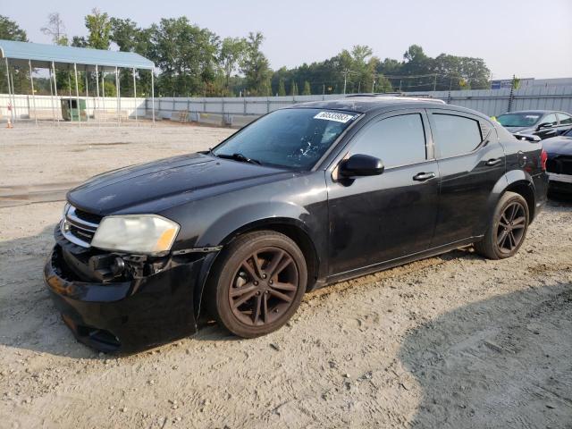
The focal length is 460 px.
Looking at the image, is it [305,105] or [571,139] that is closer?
[305,105]

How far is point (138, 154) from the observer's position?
13898 millimetres

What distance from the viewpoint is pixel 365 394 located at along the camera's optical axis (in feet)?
8.62

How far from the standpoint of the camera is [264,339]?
3.21 m

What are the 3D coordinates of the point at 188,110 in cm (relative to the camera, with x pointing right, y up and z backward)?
(-1006, 1070, -4688)

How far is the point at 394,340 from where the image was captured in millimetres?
3221

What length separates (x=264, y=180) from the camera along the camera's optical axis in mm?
3215

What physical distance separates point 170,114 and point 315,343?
154 feet

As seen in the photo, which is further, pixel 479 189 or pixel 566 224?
pixel 566 224

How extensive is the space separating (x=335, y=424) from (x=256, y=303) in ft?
3.37

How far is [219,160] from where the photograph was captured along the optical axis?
3.84 m

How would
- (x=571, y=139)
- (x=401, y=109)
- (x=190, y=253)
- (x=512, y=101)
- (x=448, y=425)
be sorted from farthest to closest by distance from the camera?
1. (x=512, y=101)
2. (x=571, y=139)
3. (x=401, y=109)
4. (x=190, y=253)
5. (x=448, y=425)

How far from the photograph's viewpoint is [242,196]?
9.96 ft

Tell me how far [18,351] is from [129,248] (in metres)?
1.08

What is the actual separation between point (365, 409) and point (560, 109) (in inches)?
1037

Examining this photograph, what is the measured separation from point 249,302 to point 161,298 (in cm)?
66

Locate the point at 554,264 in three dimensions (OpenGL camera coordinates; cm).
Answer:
(287, -53, -487)

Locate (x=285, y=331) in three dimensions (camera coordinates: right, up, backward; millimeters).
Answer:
(-3, -852, -3330)

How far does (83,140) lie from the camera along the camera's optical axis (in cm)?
1894

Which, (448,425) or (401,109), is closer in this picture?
(448,425)

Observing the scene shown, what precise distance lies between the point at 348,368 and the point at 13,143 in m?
18.0

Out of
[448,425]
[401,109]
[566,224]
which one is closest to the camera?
[448,425]

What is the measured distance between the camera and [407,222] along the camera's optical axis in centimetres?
385
